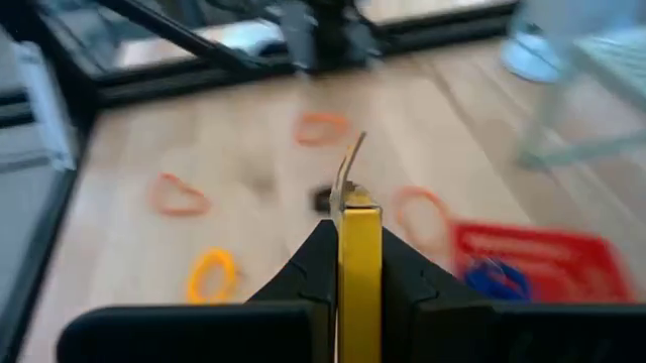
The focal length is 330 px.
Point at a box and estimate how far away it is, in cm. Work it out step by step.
Pixel: (359, 272)
Endpoints: (338, 248), (381, 247)
Span in pixels = √((381 - 338)² + (248 - 247)²) = 43 px
True span ≈ 1.0 cm
Distance from the camera = focal length × true span / span in pixels = 330 × 1.0 / 43 = 7.7 cm
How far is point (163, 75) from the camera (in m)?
0.487
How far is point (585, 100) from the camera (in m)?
0.412
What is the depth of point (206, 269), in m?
0.306
